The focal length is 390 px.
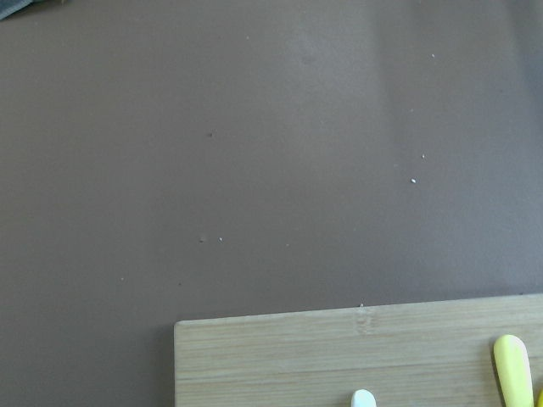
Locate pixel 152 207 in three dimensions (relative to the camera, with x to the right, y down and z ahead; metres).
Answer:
(-0.104, 0.004, 0.339)

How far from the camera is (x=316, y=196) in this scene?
0.331 metres

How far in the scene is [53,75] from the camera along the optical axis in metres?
0.376

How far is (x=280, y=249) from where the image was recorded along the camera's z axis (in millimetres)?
323

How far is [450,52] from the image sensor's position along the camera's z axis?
1.153 ft

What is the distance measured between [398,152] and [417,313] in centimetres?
13.3

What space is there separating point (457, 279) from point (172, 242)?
0.761 ft

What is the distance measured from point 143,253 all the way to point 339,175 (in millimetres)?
178

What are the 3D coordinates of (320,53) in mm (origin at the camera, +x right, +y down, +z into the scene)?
(44, -137, 361)

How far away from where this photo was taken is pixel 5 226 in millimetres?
344

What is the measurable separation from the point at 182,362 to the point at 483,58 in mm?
359

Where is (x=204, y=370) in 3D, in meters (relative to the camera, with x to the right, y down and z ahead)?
(-0.050, 0.125, 0.290)

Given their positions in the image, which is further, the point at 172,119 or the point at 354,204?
the point at 172,119

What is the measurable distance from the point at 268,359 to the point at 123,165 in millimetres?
206

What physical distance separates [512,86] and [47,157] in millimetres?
419

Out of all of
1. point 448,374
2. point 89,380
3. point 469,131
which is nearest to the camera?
point 448,374

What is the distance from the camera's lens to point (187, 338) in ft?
0.970

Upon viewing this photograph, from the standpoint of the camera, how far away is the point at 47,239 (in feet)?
1.113

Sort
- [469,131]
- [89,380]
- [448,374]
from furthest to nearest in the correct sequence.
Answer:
1. [469,131]
2. [89,380]
3. [448,374]

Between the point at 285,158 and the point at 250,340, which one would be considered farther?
the point at 285,158

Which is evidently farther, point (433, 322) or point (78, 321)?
point (78, 321)

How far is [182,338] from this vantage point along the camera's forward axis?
11.65 inches

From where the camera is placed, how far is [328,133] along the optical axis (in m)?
0.343
